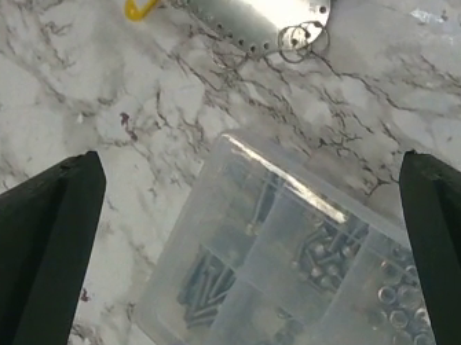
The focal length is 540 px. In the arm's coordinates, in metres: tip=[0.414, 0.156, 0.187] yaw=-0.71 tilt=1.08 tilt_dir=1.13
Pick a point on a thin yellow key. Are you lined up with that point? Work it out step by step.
Thin yellow key: at (135, 11)
Going straight down, the gripper lands at: (399, 170)
Gap right in the picture ≈ -0.187 m
Gap up in the picture ≈ 0.120 m
Picture right, in the arm's axes = (cos(yaw), sin(yaw)) = (cos(-0.71), sin(-0.71)) = (0.758, -0.652)
Picture up, in the arm's axes = (-sin(yaw), cos(yaw)) = (0.652, 0.758)
Move = gap right * picture right + gap up * picture up = -0.187 * (0.758, -0.652) + 0.120 * (0.652, 0.758) = (-0.064, 0.213) m
Goal = tip + move = (0.414, 0.156) + (-0.064, 0.213) = (0.350, 0.369) m
Distance to move = sqrt((-0.064)^2 + 0.213^2) = 0.222 m
Lined up (within 0.02 m)? 0.222 >= 0.02, so no
